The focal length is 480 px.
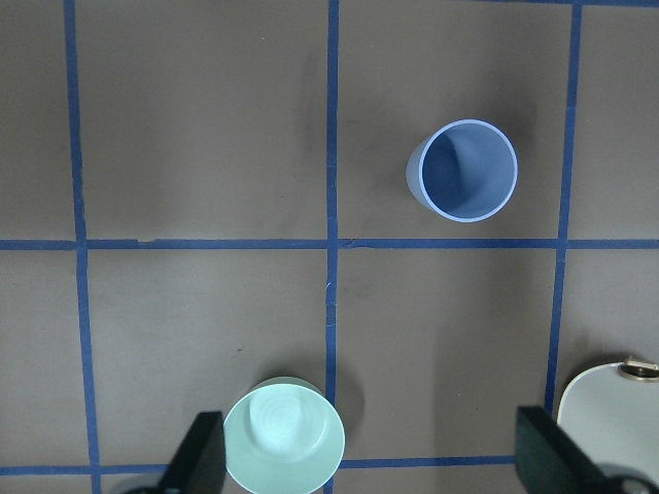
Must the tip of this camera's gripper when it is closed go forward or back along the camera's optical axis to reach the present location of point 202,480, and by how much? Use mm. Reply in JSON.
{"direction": "back", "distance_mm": 39}

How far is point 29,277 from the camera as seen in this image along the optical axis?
1.532ft

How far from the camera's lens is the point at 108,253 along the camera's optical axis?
1.536ft

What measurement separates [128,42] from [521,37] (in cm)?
37.2

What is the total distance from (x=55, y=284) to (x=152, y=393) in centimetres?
14.5

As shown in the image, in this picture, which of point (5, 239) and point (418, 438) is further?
point (418, 438)

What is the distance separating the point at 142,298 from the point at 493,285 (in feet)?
1.168

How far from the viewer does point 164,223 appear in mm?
467

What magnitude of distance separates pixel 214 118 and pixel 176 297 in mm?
180

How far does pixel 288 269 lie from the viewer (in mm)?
481

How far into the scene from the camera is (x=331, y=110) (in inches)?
18.16

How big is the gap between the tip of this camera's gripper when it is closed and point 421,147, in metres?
0.281

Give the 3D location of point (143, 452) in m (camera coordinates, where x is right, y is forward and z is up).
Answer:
(-0.196, 0.499, -0.214)

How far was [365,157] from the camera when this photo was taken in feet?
1.541

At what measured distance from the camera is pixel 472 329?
50.1 centimetres

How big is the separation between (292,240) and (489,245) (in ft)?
0.656

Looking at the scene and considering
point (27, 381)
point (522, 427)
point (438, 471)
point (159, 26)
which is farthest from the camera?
point (438, 471)

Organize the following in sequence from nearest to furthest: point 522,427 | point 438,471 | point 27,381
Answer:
1. point 522,427
2. point 27,381
3. point 438,471

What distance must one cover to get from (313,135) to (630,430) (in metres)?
0.465

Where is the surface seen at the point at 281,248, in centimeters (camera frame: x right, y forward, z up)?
(-5.0, 47.7, -0.1)

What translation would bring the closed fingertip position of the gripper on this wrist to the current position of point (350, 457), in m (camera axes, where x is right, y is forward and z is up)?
(0.009, 0.353, -0.168)

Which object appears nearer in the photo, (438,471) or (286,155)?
(286,155)

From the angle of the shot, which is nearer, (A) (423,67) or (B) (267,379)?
(A) (423,67)

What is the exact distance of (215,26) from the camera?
1.457 ft

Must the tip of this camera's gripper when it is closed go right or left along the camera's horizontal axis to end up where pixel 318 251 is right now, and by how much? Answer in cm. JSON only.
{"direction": "left", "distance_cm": 2.5}

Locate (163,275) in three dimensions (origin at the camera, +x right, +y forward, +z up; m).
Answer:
(-0.167, 0.474, -0.028)

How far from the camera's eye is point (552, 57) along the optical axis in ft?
1.528
